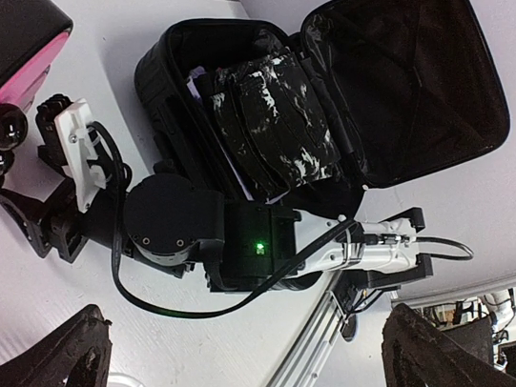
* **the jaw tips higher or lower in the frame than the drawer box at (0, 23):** lower
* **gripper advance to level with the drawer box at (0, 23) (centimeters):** 11
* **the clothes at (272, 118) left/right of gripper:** right
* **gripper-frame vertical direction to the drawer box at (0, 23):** up
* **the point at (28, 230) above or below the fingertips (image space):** above
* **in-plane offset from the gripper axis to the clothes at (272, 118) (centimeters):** 4 to the right, then 7 down
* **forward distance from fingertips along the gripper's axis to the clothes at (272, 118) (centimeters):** 41
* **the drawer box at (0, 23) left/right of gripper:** left
